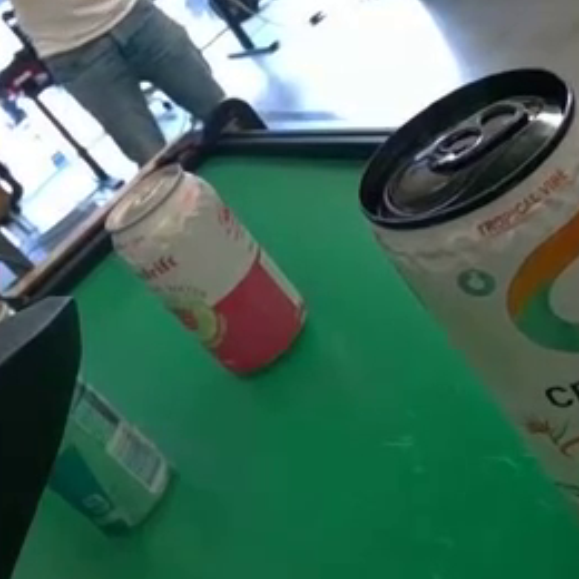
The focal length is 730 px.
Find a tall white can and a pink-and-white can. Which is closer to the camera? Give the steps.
Tall white can: at (502, 208), depth ≈ 15.6 cm
Pink-and-white can: at (190, 250), depth ≈ 39.5 cm
Compare the depths: 15.6 < 39.5
Closer: tall white can
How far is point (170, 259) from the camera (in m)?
0.39
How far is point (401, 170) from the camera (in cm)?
18.2
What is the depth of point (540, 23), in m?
2.49
